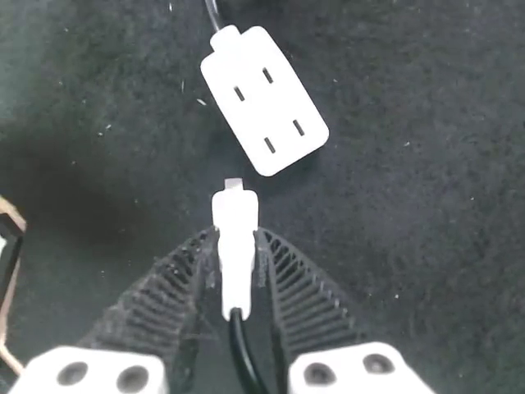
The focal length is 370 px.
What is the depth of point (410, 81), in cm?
14.8
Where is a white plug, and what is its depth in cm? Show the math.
Position in the image: (235, 215)
Edge pixels: (218, 249), (254, 249)
Size in the image = 254 - 218 = 36 px
Actual size ≈ 1.2 cm
Depth = focal length · actual size / size in the image = 370 · 1.2 / 36 = 12.3 cm
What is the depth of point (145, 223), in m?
0.16
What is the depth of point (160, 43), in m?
0.15
